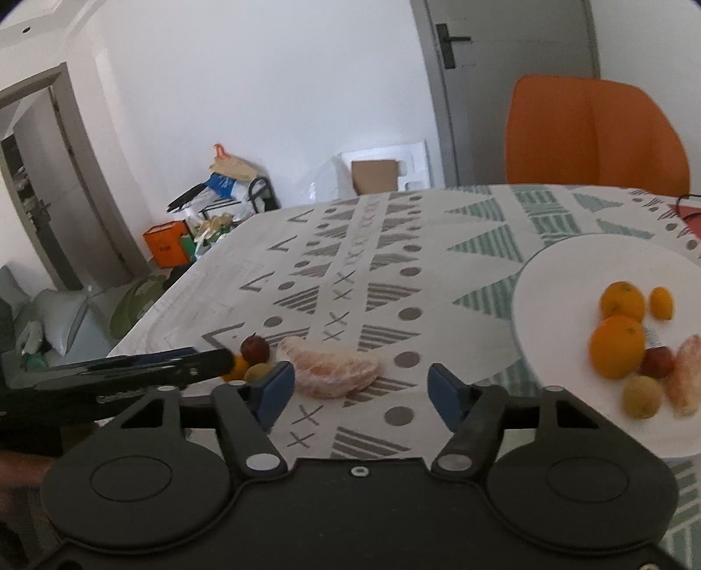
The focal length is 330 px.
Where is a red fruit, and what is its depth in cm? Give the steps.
Pixel: (254, 349)
Edge pixels: (243, 357), (268, 343)
Apparent size = sqrt((268 - 243)**2 + (357 - 343)**2) = 29 px
Physical size ~ 2.3 cm
Distance = focal length * physical size / apparent size = 330 * 2.3 / 29 = 26.2 cm
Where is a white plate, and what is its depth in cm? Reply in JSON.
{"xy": [561, 286], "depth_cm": 21.8}
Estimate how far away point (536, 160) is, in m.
0.545
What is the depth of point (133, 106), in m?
1.661
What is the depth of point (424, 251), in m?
0.333
